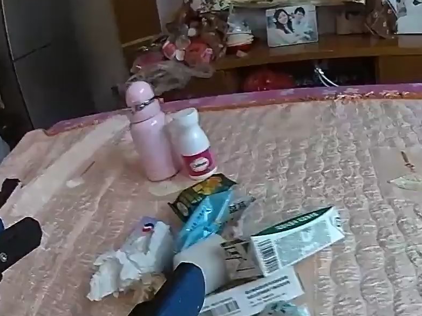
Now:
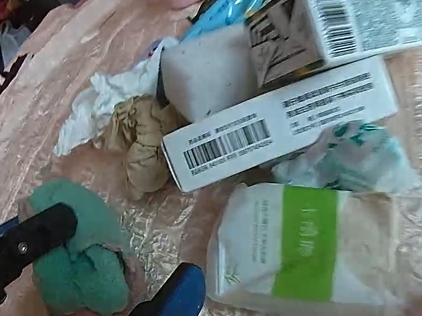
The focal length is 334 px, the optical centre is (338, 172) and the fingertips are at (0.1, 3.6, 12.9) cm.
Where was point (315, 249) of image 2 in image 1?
out of view
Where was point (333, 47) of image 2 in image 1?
[268, 269]
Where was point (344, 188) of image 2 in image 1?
out of view
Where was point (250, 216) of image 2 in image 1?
out of view
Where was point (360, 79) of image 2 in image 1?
[282, 279]
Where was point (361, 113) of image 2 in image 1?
[283, 296]
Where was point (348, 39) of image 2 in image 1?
[275, 263]
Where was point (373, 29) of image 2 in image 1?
[288, 253]
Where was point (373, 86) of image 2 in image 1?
[289, 282]
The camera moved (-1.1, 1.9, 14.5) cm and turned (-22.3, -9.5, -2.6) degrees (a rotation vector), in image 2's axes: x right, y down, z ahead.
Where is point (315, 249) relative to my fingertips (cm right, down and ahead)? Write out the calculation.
Same point in image 1: out of view, so can't triangulate
Estimated depth ≈ 12.3 cm
Right of the camera = (x − centre x) × depth ÷ focal length = (315 − 338) × 12.3 ÷ 334 = -0.8 cm
Down from the camera = (y − centre y) × depth ÷ focal length = (249 − 172) × 12.3 ÷ 334 = 2.8 cm
From the fingertips = (right, down, depth) − fingertips = (-0.8, 2.8, 12.3) − (0.1, 3.6, 12.9) = (-0.9, -0.8, -0.6) cm
Between the fingers? yes
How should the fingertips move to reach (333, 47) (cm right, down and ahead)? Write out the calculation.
Same point in image 1: (268, 269)
Lens distortion: too large to triangulate
Estimated depth ≈ 11.6 cm
Right of the camera ≈ -0.2 cm
Down from the camera ≈ -4.6 cm
From the fingertips = (right, down, depth) − fingertips = (-0.2, -4.6, 11.6) − (0.1, 3.6, 12.9) = (-0.3, -8.2, -1.3) cm
Between the fingers? no
